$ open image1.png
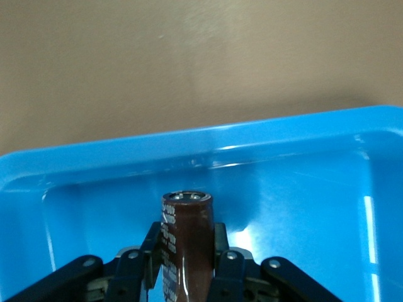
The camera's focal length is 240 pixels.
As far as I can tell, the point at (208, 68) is 16 cm from the camera.
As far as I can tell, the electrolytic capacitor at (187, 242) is 12 cm from the camera.
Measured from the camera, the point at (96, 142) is 13 cm away.
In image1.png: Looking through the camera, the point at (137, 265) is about 11 cm away.
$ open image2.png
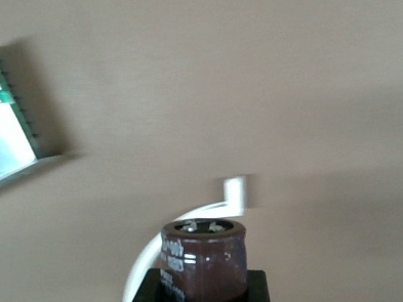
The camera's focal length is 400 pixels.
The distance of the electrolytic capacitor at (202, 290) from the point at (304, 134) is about 17 cm.
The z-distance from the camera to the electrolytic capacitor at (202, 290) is 13 cm.
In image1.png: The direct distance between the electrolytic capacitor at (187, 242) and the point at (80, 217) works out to 8 cm.
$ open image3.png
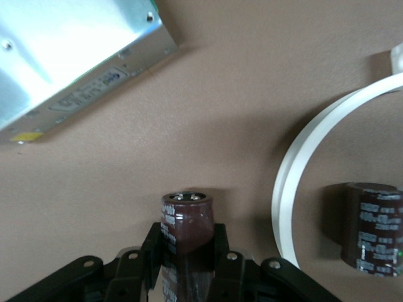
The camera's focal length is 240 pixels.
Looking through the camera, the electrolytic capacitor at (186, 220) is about 13 cm away.
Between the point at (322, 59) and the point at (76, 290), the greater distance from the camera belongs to the point at (322, 59).
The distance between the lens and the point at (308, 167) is 16 cm.
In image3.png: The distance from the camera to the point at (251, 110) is 16 cm.
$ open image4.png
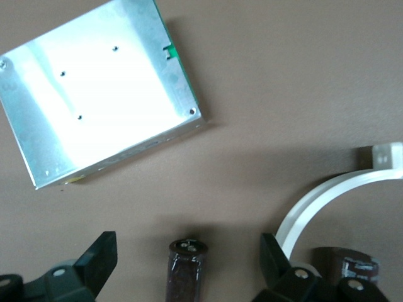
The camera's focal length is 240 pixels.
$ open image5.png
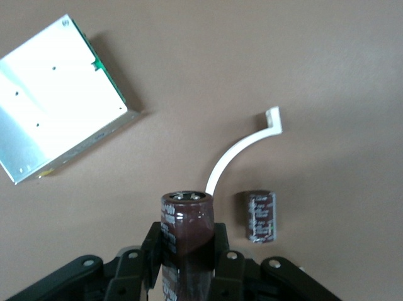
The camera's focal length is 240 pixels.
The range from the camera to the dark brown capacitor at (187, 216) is 13 cm.
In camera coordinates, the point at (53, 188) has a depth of 27 cm.
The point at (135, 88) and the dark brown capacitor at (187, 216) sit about 17 cm from each other.
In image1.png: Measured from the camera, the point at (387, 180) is 15 cm away.
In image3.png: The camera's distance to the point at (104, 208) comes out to 18 cm.
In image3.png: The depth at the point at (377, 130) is 15 cm.
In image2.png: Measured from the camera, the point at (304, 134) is 28 cm away.
